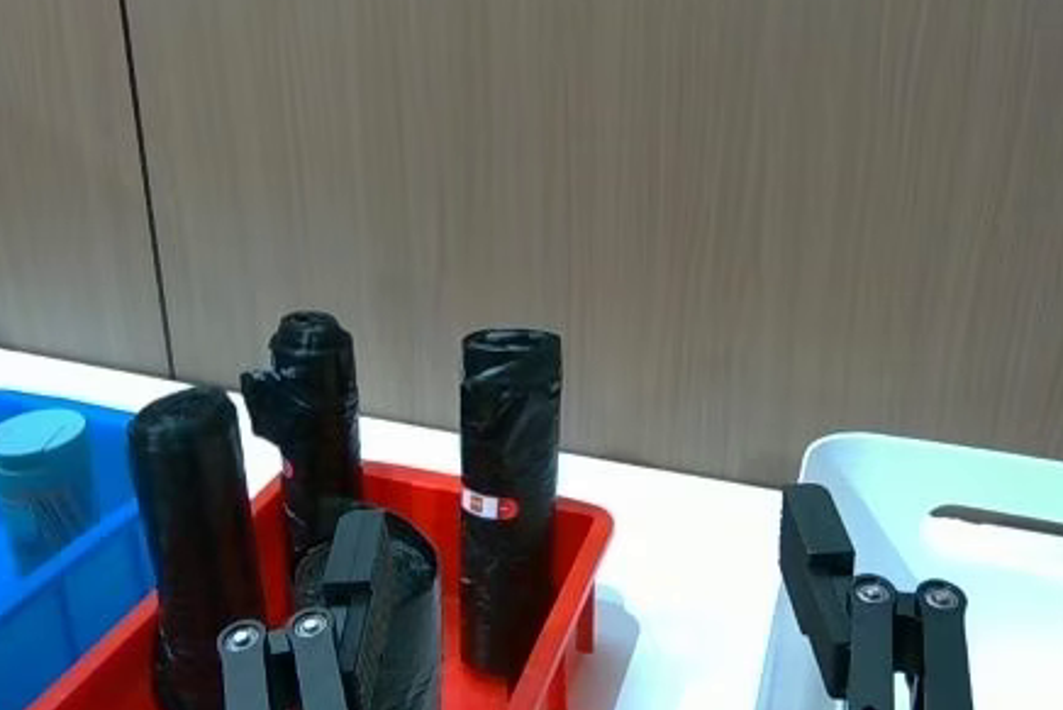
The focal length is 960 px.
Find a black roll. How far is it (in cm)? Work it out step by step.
Position in the image: (186, 450)
Endpoints: (158, 586), (257, 575)
Span in the image = sqrt((257 - 158)^2 + (586 - 575)^2) = 100 px
Real span ≈ 3.7 cm
Depth = focal length * real span / span in the image = 960 * 3.7 / 100 = 35.5 cm
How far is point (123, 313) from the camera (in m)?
0.746
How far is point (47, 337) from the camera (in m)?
0.777
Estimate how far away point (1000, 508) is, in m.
0.440
